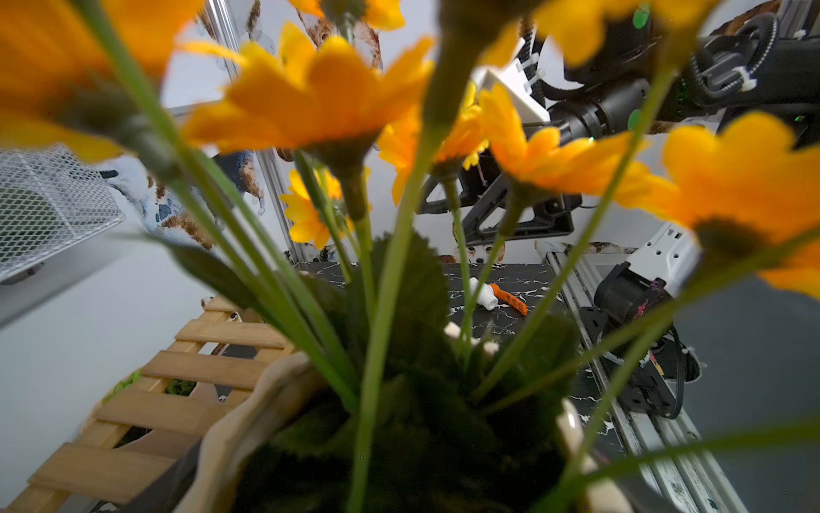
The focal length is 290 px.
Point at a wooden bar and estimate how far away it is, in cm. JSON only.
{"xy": [166, 412], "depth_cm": 17.3}
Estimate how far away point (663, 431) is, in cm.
38.6
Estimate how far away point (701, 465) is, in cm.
34.9
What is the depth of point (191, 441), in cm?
15.7
